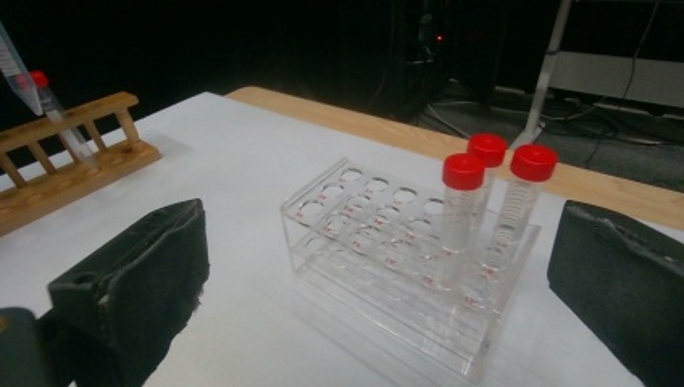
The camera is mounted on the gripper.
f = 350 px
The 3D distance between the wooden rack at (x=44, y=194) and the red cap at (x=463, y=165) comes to 0.44 m.
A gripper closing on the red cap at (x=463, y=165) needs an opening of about 0.02 m.
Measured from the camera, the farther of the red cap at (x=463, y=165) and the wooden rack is the wooden rack.
